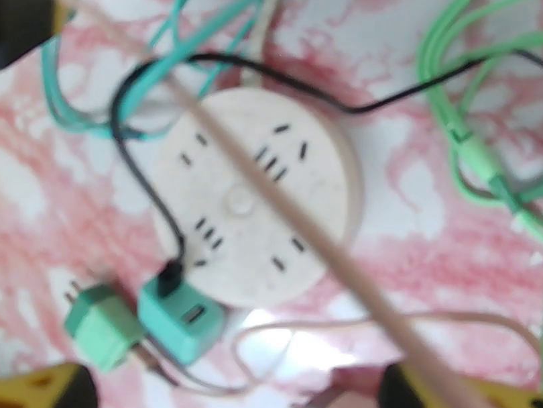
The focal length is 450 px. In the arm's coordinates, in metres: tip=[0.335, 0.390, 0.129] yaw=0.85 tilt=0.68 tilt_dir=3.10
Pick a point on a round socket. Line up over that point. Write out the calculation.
Round socket: at (252, 196)
Spot straight below the gripper: (366, 284)
Error right in the image ≈ -0.046 m
Error up in the image ≈ 0.043 m
Image right, in the arm's axes = (cos(yaw), sin(yaw)) = (cos(0.85), sin(0.85)) = (0.660, 0.751)
Image up, in the arm's axes = (-sin(yaw), cos(yaw)) = (-0.751, 0.660)
Move = error right × image right + error up × image up = -0.046 × (0.660, 0.751) + 0.043 × (-0.751, 0.660) = (-0.063, -0.006) m
Goal = tip + move = (0.335, 0.390) + (-0.063, -0.006) = (0.272, 0.384) m
Length of the move = √((-0.063)² + (-0.006)²) = 0.063 m
Already lined up (within 0.02 m)? 0.063 ≥ 0.02, so no
